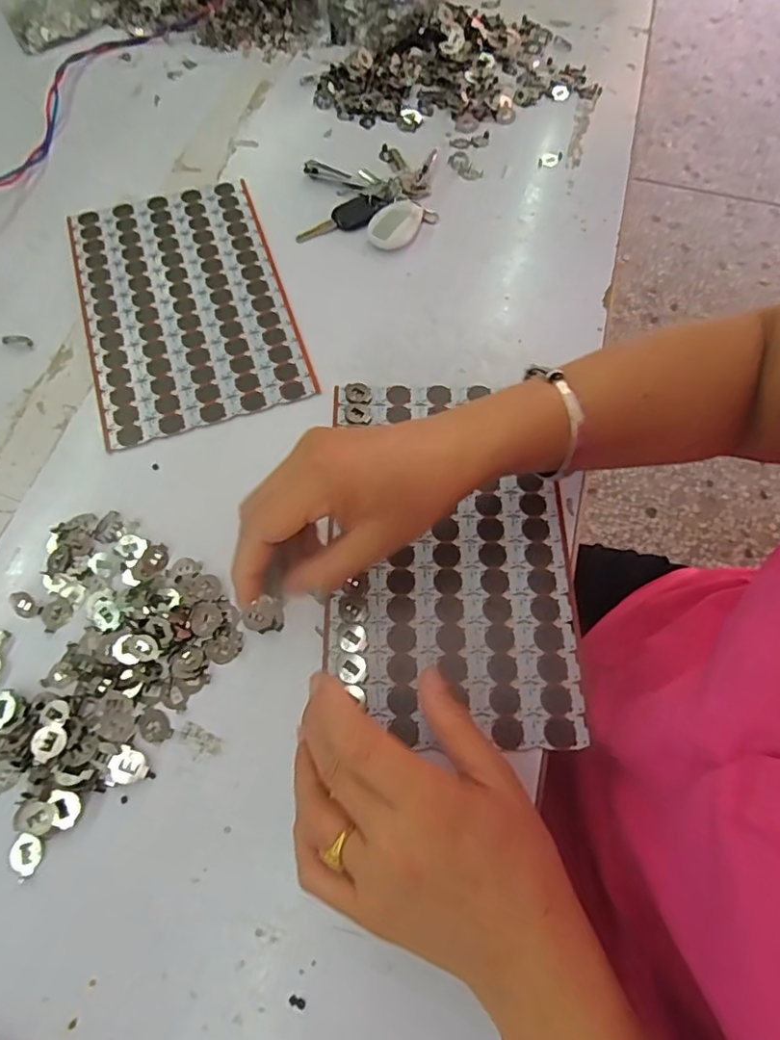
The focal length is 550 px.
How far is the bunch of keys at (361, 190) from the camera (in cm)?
49.2
